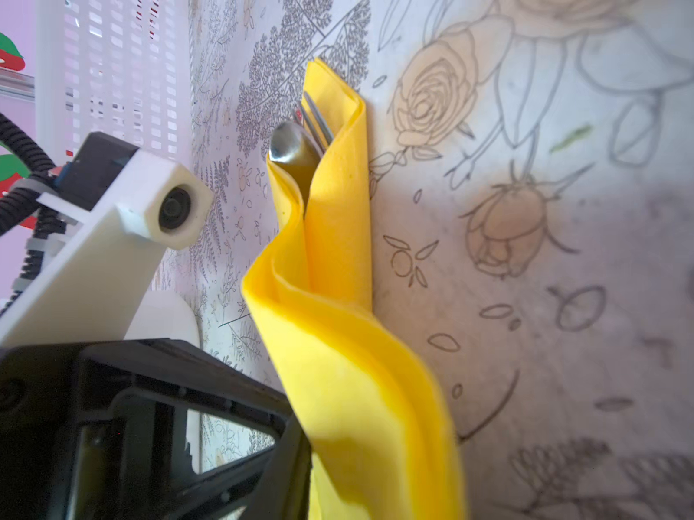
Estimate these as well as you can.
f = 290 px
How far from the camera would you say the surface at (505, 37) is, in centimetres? ~6.4 centimetres
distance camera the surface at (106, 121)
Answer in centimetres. ~21.9 centimetres
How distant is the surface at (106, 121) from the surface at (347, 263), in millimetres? ~250 millimetres
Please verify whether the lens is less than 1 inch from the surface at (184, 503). no
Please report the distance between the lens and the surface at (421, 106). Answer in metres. ~0.081 metres
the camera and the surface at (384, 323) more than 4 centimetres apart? yes
